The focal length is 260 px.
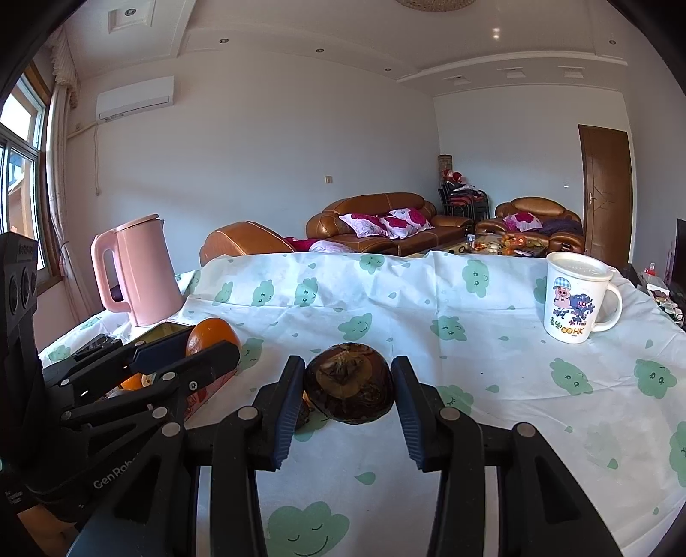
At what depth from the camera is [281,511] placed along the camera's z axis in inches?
4.98

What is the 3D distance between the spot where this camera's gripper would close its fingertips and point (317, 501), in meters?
0.102

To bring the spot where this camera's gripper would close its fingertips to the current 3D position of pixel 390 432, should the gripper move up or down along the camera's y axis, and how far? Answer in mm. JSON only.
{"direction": "down", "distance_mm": 72}

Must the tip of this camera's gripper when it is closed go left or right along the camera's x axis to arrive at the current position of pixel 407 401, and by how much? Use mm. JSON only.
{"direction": "right", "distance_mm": 21}

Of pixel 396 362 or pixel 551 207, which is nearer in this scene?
pixel 396 362

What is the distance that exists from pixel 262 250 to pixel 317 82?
2.599 m

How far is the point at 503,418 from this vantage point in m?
0.173

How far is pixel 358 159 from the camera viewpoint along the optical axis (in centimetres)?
307.7

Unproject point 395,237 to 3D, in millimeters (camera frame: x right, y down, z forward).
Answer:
(496, -585, 2598)

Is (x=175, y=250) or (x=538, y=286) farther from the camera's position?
(x=175, y=250)

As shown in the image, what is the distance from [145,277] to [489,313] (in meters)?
0.614

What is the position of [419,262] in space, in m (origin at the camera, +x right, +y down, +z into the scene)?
(0.116, -0.053, 0.410)

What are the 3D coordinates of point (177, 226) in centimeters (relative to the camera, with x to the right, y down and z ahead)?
(-155.0, -62.9, 200.1)

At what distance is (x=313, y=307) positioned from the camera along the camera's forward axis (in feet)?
1.389

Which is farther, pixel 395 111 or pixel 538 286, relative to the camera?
pixel 395 111

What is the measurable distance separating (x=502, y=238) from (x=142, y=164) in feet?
10.615

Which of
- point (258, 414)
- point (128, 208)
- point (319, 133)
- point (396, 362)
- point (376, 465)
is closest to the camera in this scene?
point (258, 414)

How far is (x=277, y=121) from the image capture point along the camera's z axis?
231.5 centimetres

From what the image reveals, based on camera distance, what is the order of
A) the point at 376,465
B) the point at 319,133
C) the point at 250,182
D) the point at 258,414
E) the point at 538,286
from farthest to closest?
the point at 319,133 → the point at 250,182 → the point at 538,286 → the point at 376,465 → the point at 258,414

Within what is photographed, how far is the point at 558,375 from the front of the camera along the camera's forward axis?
0.653 feet

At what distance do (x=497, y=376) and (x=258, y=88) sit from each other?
10.269ft

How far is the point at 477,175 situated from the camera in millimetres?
3676

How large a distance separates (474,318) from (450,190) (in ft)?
13.545

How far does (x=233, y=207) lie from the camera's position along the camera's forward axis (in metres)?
2.305

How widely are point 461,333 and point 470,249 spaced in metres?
1.739

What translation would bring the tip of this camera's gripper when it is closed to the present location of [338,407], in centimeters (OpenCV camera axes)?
(-0.4, 1.0, -2.6)

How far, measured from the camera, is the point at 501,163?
3.267 metres
